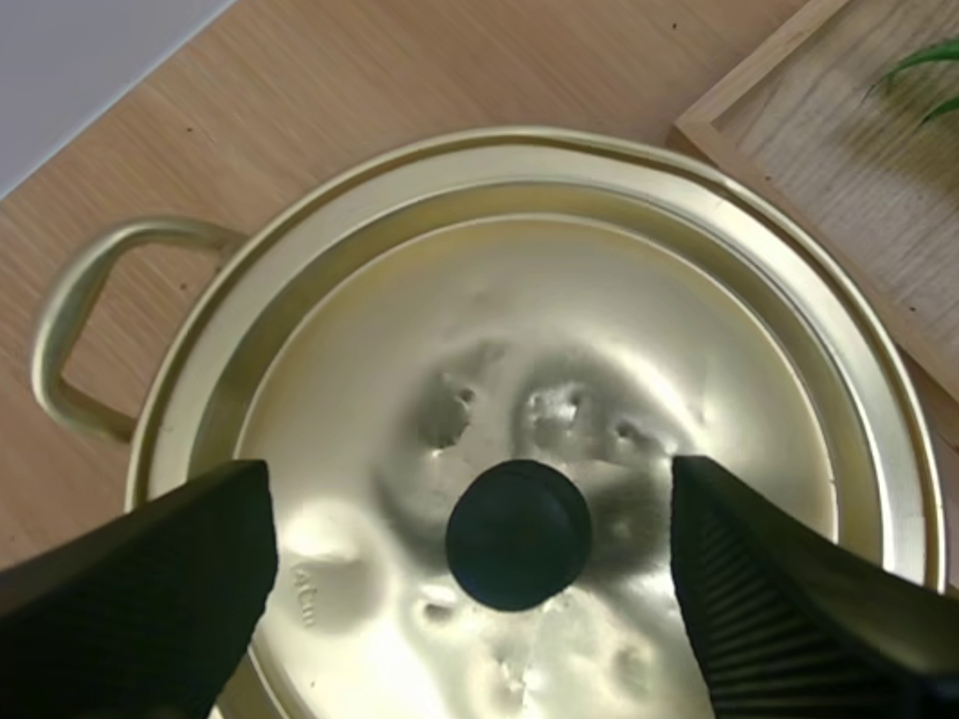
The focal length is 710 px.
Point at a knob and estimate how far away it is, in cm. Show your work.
Position in the image: (518, 532)
Edge pixels: (467, 487), (567, 586)
Apparent span = sqrt((567 - 467)**2 + (586 - 487)**2) = 141 px
Physical span ~ 2.5 cm
Depth = focal length * physical span / apparent span = 710 * 2.5 / 141 = 12.6 cm
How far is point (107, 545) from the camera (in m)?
0.079
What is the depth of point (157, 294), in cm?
23.5
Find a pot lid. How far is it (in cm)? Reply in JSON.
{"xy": [552, 388], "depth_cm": 14.9}
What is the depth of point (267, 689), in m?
0.148
